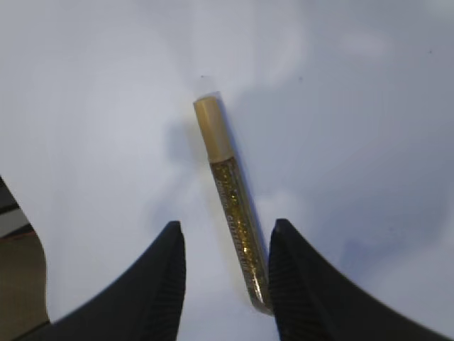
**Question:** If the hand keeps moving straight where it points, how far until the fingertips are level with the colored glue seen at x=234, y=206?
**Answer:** Around 5.4 cm

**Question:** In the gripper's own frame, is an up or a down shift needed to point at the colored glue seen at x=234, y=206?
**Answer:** Down

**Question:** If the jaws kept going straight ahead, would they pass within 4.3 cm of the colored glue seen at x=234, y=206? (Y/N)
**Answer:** Y

